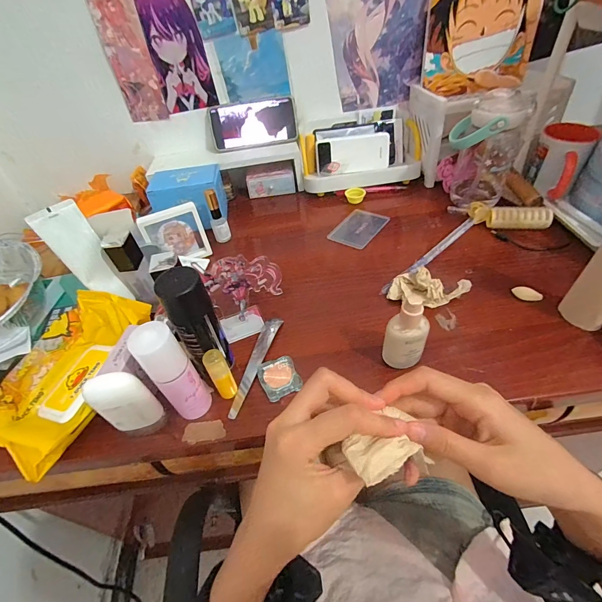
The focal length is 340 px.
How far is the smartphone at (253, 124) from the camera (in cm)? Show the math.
Edge pixels: (212, 130), (295, 118)
Physical size parallel to the image plane ≈ 16.6 cm
Apparent size = √((295 - 212)² + (130 - 118)²) = 84 px
Distance = focal length · physical size / apparent size = 340 · 16.6 / 84 = 67.2 cm
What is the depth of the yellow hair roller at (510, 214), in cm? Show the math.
Edge pixels: (467, 214), (553, 219)
Physical size parallel to the image plane ≈ 13.6 cm
Apparent size = √((553 - 467)² + (219 - 214)²) = 86 px
Distance = focal length · physical size / apparent size = 340 · 13.6 / 86 = 53.8 cm
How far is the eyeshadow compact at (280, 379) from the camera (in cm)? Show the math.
Edge pixels: (269, 360), (286, 396)
Physical size parallel to the image plane ≈ 4.6 cm
Apparent size = √((286 - 269)² + (396 - 360)²) = 40 px
Distance = focal length · physical size / apparent size = 340 · 4.6 / 40 = 39.1 cm
